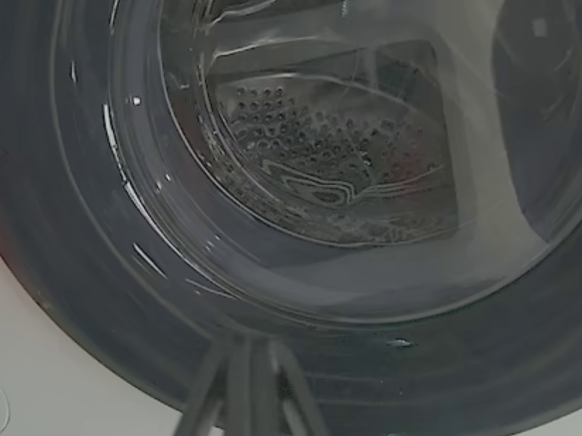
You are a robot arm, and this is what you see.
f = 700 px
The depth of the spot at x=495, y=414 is 41 cm.
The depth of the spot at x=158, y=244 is 41 cm.
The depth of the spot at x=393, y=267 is 45 cm.
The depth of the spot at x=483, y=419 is 42 cm.
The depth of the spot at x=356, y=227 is 44 cm.
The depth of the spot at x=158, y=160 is 42 cm.
